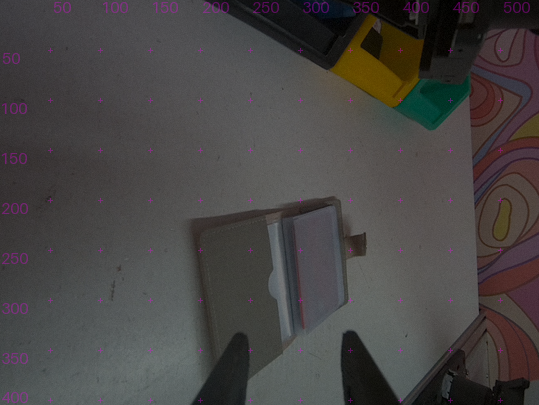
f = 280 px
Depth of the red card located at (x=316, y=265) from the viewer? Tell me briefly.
249 millimetres or so.
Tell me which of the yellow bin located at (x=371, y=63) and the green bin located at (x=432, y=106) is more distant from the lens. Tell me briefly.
The more distant is the green bin.
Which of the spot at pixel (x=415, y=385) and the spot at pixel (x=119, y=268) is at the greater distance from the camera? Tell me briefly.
That's the spot at pixel (x=415, y=385).
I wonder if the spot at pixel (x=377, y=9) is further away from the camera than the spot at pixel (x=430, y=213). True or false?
False.
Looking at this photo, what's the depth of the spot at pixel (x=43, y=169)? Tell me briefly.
That's 146 millimetres.
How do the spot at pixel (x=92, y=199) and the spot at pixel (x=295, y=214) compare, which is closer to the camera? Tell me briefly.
The closer one is the spot at pixel (x=92, y=199).
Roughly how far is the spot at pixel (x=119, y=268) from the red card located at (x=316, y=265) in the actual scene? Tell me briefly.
Roughly 153 millimetres in a straight line.
